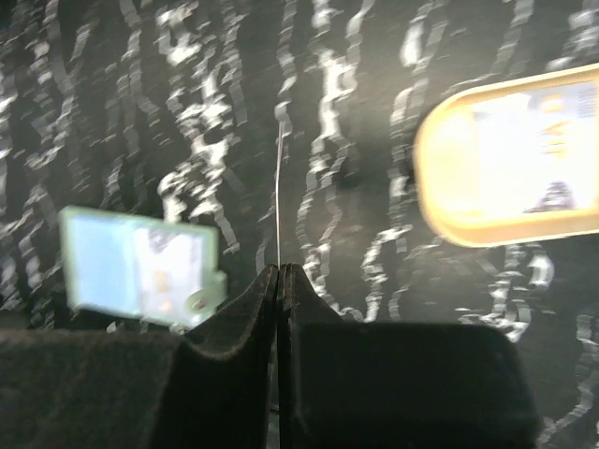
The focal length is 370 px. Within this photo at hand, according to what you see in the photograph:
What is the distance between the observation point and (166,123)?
315 mm

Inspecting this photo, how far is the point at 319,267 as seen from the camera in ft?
1.046

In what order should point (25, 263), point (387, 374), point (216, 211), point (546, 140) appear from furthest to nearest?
point (25, 263) > point (216, 211) > point (546, 140) > point (387, 374)

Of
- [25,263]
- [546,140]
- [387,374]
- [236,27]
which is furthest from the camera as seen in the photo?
[25,263]

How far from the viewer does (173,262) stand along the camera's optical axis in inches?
13.29

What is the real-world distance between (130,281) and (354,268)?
0.215 metres

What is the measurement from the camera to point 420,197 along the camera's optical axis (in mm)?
286

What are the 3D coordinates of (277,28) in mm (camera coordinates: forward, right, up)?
(277, -17, 151)

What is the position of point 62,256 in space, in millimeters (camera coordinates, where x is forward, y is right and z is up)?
(375, -245, -30)

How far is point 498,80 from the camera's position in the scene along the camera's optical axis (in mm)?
254

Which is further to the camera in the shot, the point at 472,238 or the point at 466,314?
the point at 466,314

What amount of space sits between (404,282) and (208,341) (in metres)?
0.255

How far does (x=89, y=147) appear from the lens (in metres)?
0.336

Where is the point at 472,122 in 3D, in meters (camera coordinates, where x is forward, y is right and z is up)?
(0.260, 0.122, 0.075)

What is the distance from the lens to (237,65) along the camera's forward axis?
290 mm

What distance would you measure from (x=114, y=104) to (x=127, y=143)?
1.37 inches

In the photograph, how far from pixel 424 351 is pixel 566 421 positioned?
0.379 m

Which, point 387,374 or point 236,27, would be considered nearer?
point 387,374

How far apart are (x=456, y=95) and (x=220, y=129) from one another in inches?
7.24

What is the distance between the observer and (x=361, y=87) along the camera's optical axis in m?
0.275

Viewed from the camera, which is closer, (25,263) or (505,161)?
(505,161)

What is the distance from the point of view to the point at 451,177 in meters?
0.272

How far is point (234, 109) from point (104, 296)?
23.1cm
